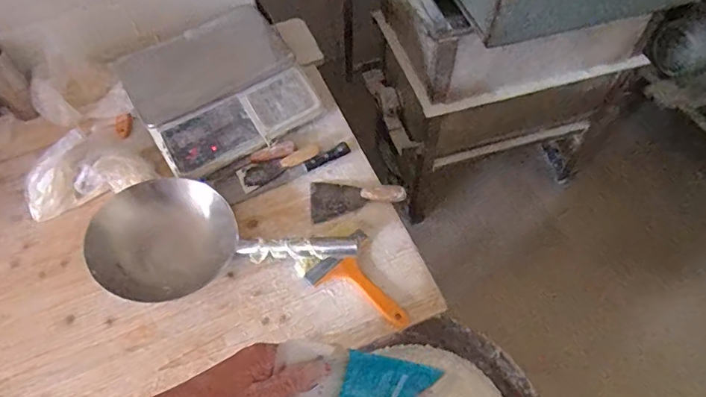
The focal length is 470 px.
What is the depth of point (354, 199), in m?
0.86
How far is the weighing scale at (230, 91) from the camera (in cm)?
94.3
